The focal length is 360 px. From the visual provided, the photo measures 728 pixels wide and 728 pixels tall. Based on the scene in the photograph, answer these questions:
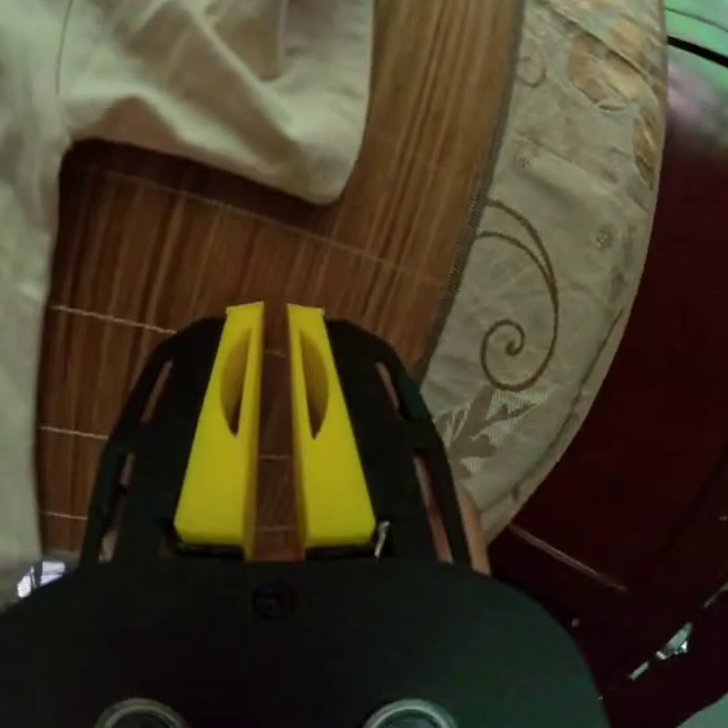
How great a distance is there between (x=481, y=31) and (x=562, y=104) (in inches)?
3.23

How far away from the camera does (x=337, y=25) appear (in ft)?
0.410

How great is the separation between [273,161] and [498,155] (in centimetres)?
15.6

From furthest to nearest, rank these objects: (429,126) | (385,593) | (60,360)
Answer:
(429,126) > (60,360) > (385,593)

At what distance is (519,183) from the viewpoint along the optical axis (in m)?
0.219

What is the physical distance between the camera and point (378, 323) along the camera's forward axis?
8.16 inches

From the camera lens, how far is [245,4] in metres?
0.099

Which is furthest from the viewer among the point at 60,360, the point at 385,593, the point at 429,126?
the point at 429,126

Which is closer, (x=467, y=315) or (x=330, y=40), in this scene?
(x=330, y=40)

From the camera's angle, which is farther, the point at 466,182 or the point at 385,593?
the point at 466,182

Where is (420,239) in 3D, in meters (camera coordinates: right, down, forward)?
(0.034, -0.070, 0.201)

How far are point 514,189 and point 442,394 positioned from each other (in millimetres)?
148

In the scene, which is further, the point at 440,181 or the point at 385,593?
the point at 440,181

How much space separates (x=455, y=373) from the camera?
0.253 meters

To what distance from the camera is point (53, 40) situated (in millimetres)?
65

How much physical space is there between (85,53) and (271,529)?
11.07 inches

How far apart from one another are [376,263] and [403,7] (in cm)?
15.0

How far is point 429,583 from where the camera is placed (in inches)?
2.09

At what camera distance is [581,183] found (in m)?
0.225

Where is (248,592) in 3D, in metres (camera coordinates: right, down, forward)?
(-0.016, 0.035, 0.047)

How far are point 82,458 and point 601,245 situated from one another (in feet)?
1.200

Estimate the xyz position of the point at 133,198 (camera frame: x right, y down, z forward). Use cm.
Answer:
(-9.4, -6.9, 11.8)

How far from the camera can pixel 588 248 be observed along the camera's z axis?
23.9 centimetres
